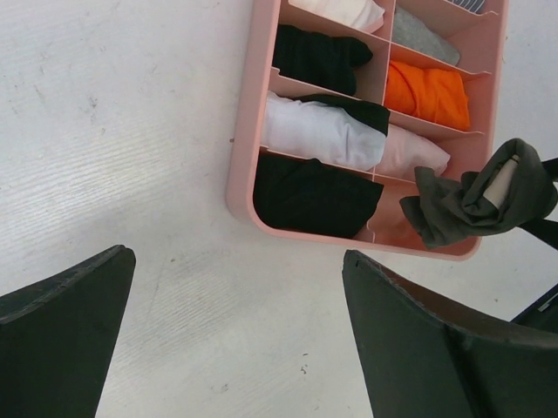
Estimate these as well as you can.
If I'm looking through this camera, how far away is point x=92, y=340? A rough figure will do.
4 inches
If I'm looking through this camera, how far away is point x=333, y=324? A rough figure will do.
16 inches
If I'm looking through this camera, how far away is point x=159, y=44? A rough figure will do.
13 inches
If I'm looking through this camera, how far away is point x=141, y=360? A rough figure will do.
12 inches
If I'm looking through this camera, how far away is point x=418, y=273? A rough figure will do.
17 inches
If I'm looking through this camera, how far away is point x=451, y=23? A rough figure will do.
15 inches
